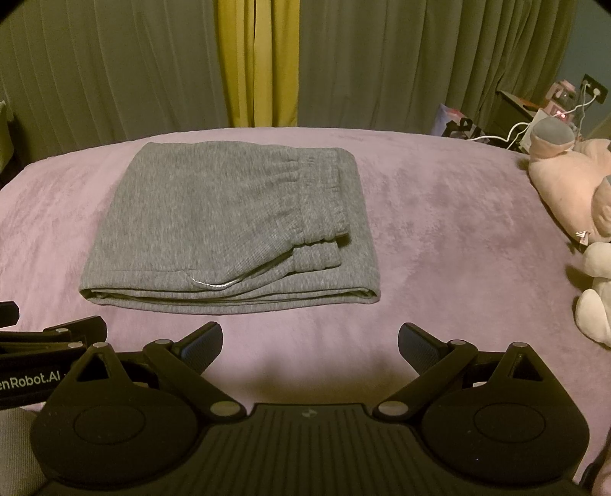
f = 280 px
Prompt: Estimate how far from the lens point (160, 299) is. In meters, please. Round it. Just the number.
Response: 0.28

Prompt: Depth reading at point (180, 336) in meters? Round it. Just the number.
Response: 0.28

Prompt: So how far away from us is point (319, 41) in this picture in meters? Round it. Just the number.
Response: 0.92

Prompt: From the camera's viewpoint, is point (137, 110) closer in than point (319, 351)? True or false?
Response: false

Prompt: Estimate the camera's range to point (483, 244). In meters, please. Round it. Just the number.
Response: 0.39

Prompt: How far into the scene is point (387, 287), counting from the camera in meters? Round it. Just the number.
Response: 0.33

